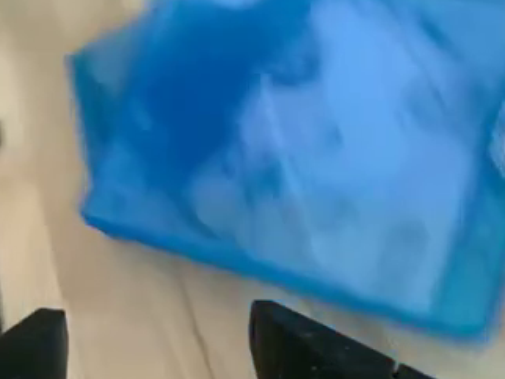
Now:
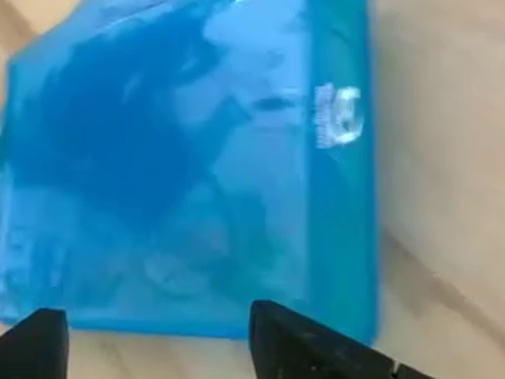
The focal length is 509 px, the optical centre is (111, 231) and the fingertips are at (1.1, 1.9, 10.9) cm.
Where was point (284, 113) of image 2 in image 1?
[460, 119]
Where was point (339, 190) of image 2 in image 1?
[494, 205]
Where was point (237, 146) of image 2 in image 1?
[406, 126]
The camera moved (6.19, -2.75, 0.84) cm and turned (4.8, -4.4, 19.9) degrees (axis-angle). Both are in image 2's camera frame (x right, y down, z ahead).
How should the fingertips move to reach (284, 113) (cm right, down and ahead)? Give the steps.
In image 1: (460, 119)
Lens distortion: small
With the camera's turn undone = (460, 119) rotated by (-4.8, 4.4, -19.9) degrees = (455, 36)
Disparity in x = 455 - 284 = 171 px
Pixels from centre = 455 - 111 = 344 px
Depth = (focal length · move right - pixels from centre · move ahead) / disparity = (509 · 6.19 - 344 · 0.84) / 171 = (3150.71 - 288.96) / 171 = 2861.75 / 171 = 16.7 cm
Right of the camera = (x - centre x) · depth / focal length = (284 - 111) · 16.7 / 509 = 5.7 cm
Down from the camera = (y - centre y) · depth / focal length = (113 - 231) · 16.7 / 509 = -3.9 cm
Offset = (right, down, depth) - fingertips = (5.7, -3.9, 16.7) - (1.1, 1.9, 10.9) = (4.6, -5.8, 5.8) cm
Would the fingertips close on that exact spot? no
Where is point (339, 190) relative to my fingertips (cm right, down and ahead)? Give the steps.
In image 1: (494, 205)
Lens distortion: small
With the camera's turn undone = (494, 205) rotated by (-4.8, 4.4, -19.9) degrees = (526, 104)
Disparity in x = 526 - 339 = 187 px
Pixels from centre = 526 - 111 = 415 px
Depth = (focal length · move right - pixels from centre · move ahead) / disparity = (509 · 6.19 - 415 · 0.84) / 187 = (3150.71 - 348.6) / 187 = 2802.11 / 187 = 15.0 cm
Right of the camera = (x - centre x) · depth / focal length = (339 - 111) · 15.0 / 509 = 6.7 cm
Down from the camera = (y - centre y) · depth / focal length = (190 - 231) · 15.0 / 509 = -1.2 cm
Offset = (right, down, depth) - fingertips = (6.7, -1.2, 15.0) - (1.1, 1.9, 10.9) = (5.6, -3.1, 4.1) cm
Would the fingertips close on that exact spot? no
